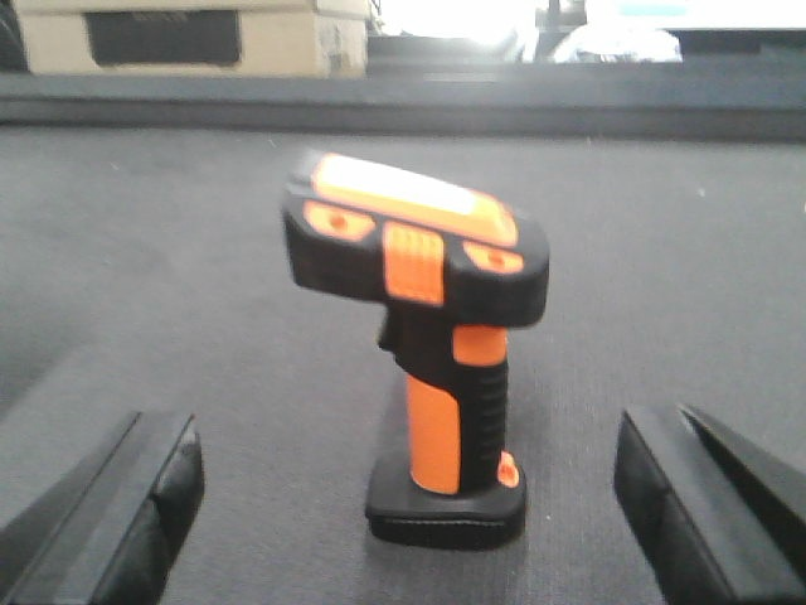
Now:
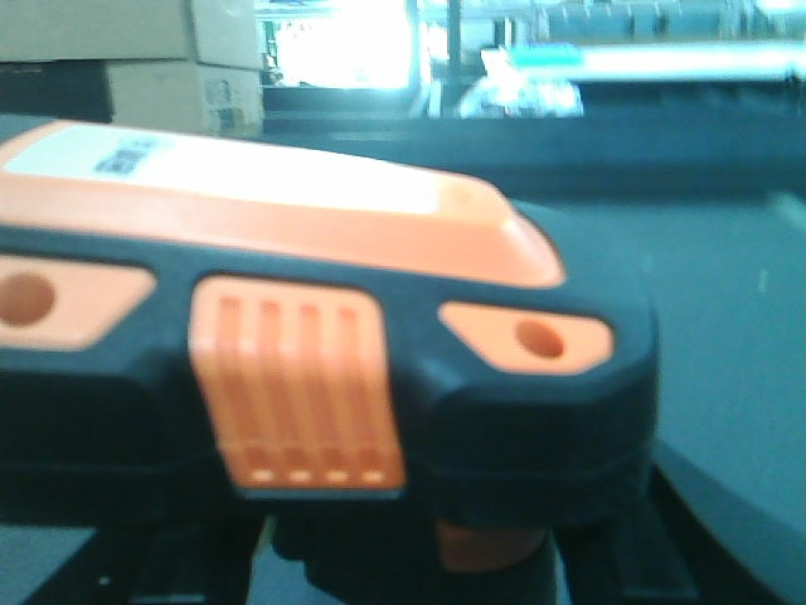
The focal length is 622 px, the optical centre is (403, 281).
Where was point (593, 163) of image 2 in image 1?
[666, 104]
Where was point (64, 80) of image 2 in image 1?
[206, 27]
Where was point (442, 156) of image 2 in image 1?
[525, 96]
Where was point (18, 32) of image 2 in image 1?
out of view
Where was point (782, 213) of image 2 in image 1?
out of view
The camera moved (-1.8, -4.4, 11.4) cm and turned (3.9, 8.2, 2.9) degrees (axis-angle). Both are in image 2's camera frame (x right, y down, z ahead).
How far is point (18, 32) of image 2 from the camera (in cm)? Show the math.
Same point in image 1: out of view, so can't triangulate
Depth by eye ≈ 73.7 cm
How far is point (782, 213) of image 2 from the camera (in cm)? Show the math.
Same point in image 1: out of view, so can't triangulate
Depth by eye ≈ 69.7 cm
